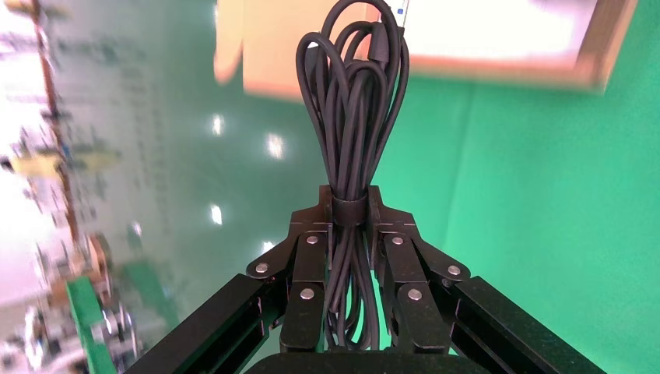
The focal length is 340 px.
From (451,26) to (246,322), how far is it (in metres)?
0.29

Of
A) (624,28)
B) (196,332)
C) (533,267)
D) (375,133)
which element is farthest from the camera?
(533,267)

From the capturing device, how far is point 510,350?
86mm

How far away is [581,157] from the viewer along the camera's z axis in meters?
0.24

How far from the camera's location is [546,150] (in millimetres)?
254

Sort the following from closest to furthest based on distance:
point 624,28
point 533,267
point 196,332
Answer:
point 196,332 → point 624,28 → point 533,267

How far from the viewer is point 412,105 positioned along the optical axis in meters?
0.33

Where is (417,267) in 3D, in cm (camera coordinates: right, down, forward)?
(2.8, 2.4, 10.8)

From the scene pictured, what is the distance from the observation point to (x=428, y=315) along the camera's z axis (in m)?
0.09

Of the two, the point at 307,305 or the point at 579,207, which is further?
the point at 579,207

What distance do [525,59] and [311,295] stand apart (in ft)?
0.84

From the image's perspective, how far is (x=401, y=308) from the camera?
9.2 centimetres

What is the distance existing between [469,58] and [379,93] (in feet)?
0.61

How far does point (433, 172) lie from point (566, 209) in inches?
4.38

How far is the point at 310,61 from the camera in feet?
0.48

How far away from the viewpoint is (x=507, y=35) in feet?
0.85

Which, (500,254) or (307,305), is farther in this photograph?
(500,254)

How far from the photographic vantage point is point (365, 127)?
0.14 m

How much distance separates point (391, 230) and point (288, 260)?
0.141ft

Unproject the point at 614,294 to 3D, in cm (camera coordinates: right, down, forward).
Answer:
(20.2, 7.4, 23.9)

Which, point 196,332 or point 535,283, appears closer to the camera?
point 196,332

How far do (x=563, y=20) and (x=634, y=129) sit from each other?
0.290 ft

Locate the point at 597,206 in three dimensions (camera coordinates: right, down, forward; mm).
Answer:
(189, 11, 238)
